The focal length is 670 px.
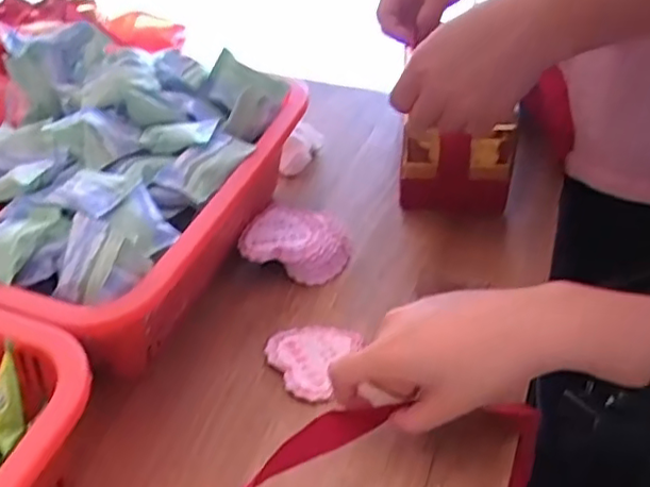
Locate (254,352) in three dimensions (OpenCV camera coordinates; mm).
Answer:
(-49, 76, 470)

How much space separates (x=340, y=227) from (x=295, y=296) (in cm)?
7.2

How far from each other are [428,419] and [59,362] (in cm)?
20.5

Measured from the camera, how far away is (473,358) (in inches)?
14.52

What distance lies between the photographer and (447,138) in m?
0.522

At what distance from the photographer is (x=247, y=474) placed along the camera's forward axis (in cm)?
41.2

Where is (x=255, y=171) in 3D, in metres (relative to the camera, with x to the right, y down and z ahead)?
(-0.056, -0.058, 0.543)

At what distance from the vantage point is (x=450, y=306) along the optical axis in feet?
1.272

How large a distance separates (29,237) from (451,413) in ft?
0.887

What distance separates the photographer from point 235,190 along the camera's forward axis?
528 millimetres

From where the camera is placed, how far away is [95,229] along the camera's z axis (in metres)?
0.407

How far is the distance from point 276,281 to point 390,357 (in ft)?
0.523

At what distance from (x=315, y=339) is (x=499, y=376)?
0.479ft

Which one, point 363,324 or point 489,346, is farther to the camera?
point 363,324

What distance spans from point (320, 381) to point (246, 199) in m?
0.168

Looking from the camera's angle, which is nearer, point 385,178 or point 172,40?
point 385,178

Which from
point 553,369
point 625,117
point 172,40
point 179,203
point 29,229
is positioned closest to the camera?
point 553,369

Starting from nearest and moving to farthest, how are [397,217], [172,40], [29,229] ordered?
[29,229] < [397,217] < [172,40]

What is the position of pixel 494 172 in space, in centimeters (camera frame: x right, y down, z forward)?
(13.8, -5.8, 55.8)

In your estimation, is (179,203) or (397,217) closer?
(179,203)

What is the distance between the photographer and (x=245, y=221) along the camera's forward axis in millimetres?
535

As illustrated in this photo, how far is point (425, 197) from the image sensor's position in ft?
1.883

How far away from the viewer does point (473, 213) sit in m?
0.580
